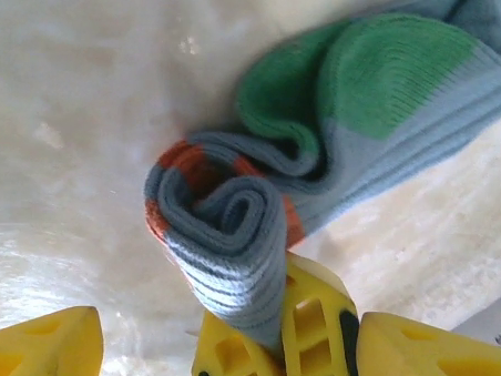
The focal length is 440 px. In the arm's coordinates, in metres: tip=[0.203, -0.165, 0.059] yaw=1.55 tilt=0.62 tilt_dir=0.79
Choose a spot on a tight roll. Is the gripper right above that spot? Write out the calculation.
Tight roll: at (223, 224)
Spot straight below the gripper: (189, 252)
Gap right in the picture ~ 0.010 m
Gap up in the picture ~ 0.003 m
Picture right, in the arm's axes = (cos(yaw), sin(yaw)) = (cos(1.55), sin(1.55)) = (0.021, 1.000)
Picture up, in the arm's axes = (-sin(yaw), cos(yaw)) = (-1.000, 0.021)
Move = gap right * picture right + gap up * picture up = 0.010 * (0.021, 1.000) + 0.003 * (-1.000, 0.021) = (-0.003, 0.010) m
Target = tip + move = (0.203, -0.165) + (-0.003, 0.010) = (0.200, -0.155) m
Distance to move = sqrt((-0.003)**2 + 0.010**2) = 0.010 m
Lined up (within 0.02 m)? 0.010 < 0.02, so yes
